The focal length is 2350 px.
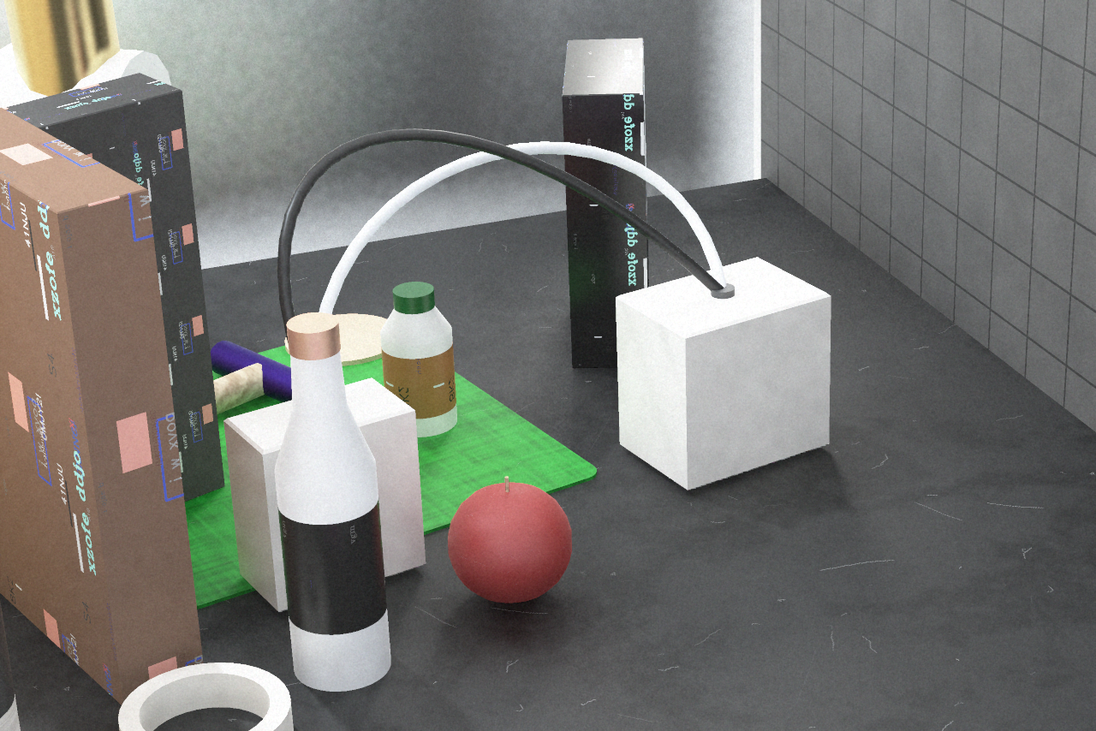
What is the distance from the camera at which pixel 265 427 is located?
4.879 ft

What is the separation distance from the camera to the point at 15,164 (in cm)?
135.6

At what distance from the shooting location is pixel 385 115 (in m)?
2.129

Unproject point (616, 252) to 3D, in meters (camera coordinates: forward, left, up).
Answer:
(1.790, -0.052, 0.086)

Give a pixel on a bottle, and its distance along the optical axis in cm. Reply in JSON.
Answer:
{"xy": [330, 521], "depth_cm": 137.5}

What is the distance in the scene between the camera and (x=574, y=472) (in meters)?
1.669

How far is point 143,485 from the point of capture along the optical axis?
4.506 feet

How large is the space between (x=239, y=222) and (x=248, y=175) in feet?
0.148

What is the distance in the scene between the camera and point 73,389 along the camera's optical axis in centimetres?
133.7

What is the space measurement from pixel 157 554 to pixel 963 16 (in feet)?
2.516

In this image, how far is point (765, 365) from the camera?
1.631 m

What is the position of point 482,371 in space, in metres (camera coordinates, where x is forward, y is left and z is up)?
(1.834, 0.051, -0.005)

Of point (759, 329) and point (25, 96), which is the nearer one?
point (759, 329)

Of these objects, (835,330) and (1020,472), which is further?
(835,330)

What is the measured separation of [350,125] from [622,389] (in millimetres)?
552

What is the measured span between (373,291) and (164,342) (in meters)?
0.644

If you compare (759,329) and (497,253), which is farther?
(497,253)

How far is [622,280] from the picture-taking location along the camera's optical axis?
180.0 centimetres
